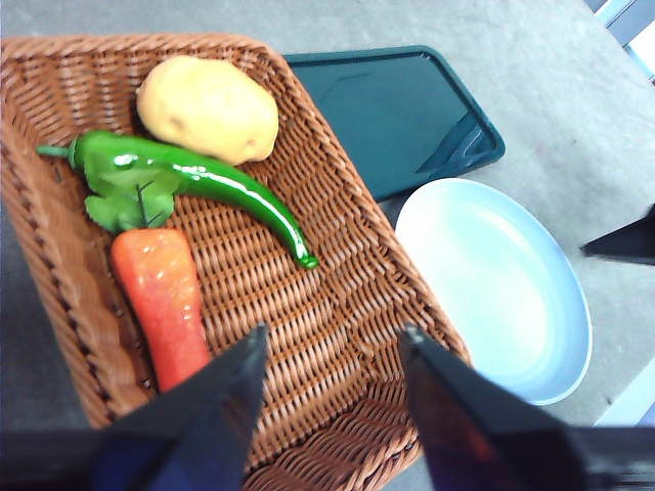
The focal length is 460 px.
- how far r the fingers from the dark tray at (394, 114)
- 14.9 inches
- How far left/right must the TCP travel to sit in line with the slim green pepper?
- Left: 3.2 inches
- which direction should the robot hand go, and how much, to face the potato straight on
- Left: 3.1 inches, up: 2.0 inches
- How far must the arm move sideways so the gripper is aligned with the carrot?
- Left: 3.5 inches
- From the fingertips, how far forward (along the gripper axis) is the slim green pepper?
- 7.0 inches
- how much to nudge the hand left or right for the wicker basket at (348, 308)
- Right: 0.4 inches
- In the wrist cam view, is the slim green pepper up or down from where the gripper points, and by how much?
- Up: 0.2 inches
